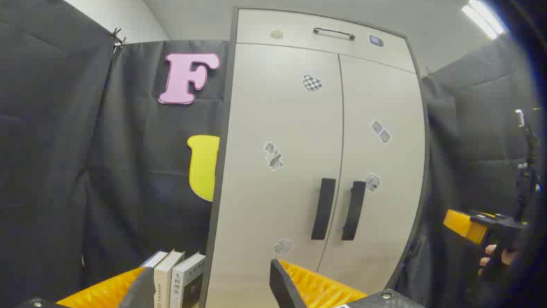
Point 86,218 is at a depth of 82.2 cm.
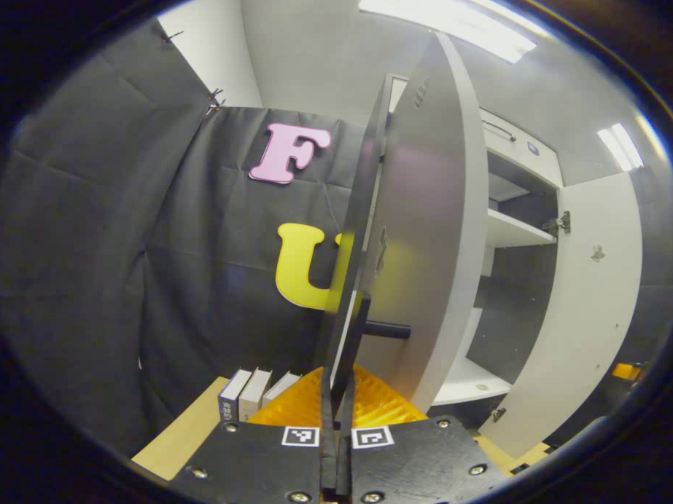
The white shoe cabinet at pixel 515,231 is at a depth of 50.9 cm.
